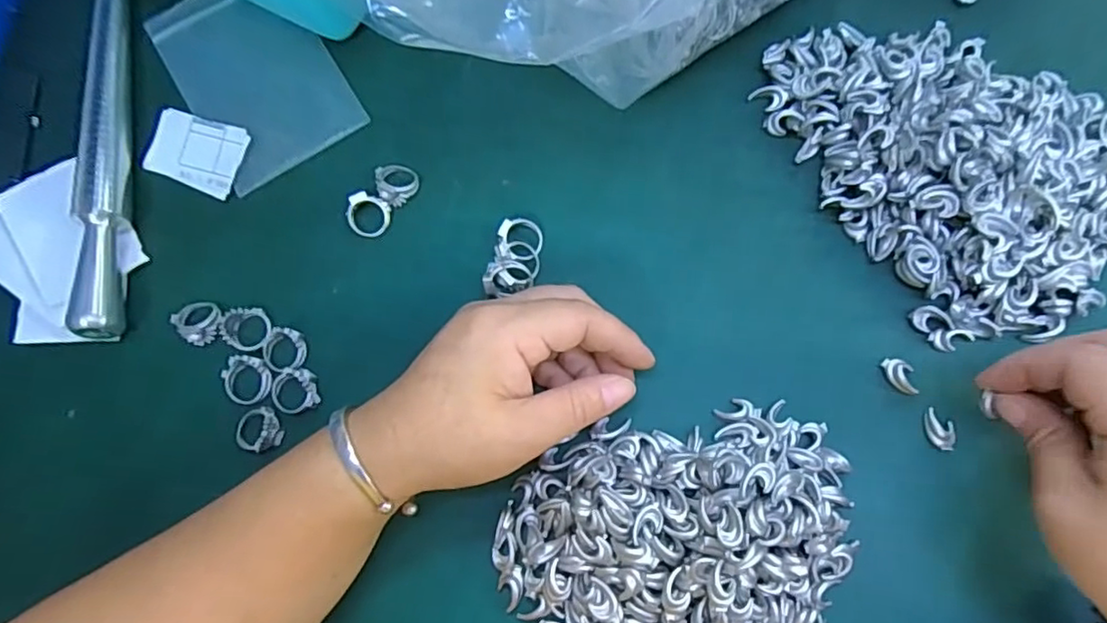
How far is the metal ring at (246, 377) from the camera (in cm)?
29.9
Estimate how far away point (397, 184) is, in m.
0.310
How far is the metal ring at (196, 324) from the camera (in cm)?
30.5
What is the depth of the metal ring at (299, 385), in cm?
29.8
